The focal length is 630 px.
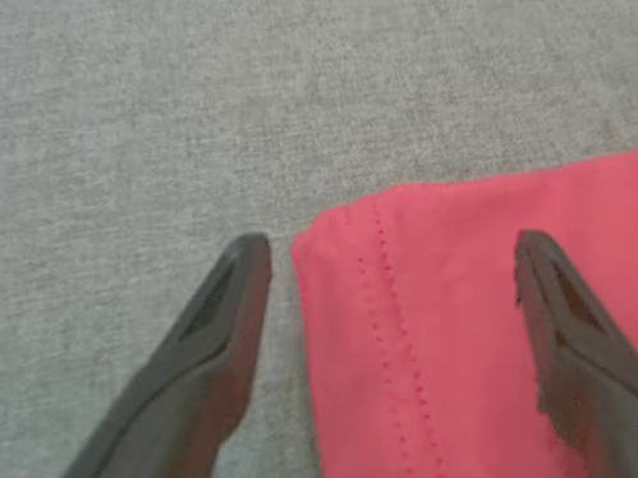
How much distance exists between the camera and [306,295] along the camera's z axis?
12.6 centimetres

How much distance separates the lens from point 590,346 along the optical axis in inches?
3.18

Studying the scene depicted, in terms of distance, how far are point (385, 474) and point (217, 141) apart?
8.5 centimetres

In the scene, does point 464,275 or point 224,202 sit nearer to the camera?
point 464,275

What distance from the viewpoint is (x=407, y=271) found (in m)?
0.122

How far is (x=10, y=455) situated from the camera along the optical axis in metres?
0.121

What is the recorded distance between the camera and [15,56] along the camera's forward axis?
168 mm

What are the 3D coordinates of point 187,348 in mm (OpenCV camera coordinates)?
(-17, 14, 84)

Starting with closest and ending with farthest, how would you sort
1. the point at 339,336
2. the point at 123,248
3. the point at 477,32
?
the point at 339,336
the point at 123,248
the point at 477,32

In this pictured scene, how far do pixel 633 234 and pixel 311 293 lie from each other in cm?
7.1

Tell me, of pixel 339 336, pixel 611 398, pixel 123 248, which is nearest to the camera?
pixel 611 398

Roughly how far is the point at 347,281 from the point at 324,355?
0.015 metres

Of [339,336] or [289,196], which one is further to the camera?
[289,196]

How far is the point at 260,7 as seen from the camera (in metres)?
0.173

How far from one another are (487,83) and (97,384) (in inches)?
4.43

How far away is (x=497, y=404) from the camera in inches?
4.29

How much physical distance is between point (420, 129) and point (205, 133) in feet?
0.170

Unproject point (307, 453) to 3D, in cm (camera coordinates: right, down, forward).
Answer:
(-0.2, 4.0, 11.9)

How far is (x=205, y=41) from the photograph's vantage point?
16.7 centimetres

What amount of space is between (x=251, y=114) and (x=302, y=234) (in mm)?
39

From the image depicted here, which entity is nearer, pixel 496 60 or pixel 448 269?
pixel 448 269

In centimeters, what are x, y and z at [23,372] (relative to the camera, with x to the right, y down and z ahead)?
(-5.6, 2.6, 12.8)

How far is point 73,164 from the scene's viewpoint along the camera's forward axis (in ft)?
0.493
